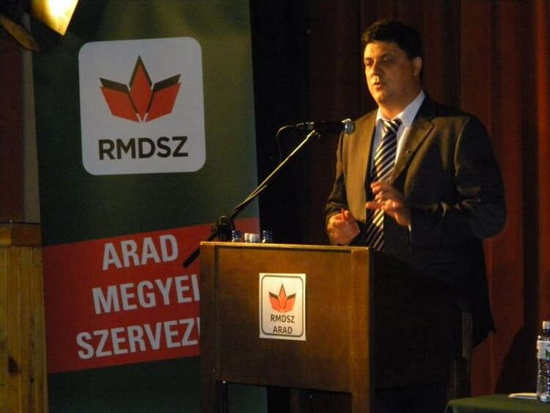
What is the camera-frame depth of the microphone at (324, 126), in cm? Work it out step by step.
Edges: (296, 128), (354, 126)
Physical size across the view ~ 18.6 cm
Size in the image = sqrt((354 - 296)**2 + (128 - 126)**2) = 58 px
Focal length ~ 2340 px
Depth = focal length * physical size / size in the image = 2340 * 18.6 / 58 = 750.4 cm
